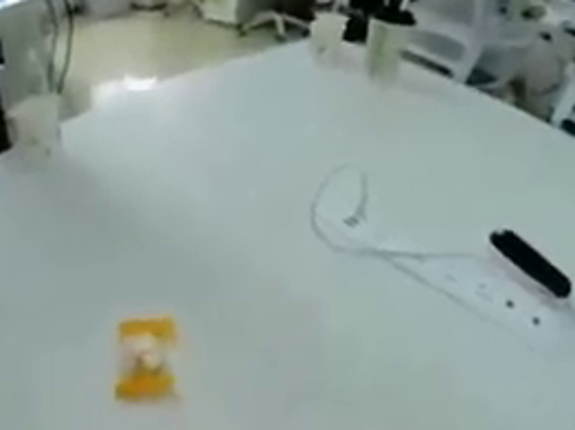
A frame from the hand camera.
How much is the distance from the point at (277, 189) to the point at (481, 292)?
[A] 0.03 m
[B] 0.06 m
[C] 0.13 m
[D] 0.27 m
[D]
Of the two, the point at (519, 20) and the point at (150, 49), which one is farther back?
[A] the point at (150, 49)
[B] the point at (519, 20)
[A]
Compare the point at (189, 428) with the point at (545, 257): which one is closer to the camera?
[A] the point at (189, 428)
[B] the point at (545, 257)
[A]
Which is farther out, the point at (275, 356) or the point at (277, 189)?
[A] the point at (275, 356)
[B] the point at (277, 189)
[B]
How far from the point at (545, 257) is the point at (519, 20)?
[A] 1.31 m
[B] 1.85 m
[B]
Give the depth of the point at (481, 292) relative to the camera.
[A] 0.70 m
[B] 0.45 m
[B]
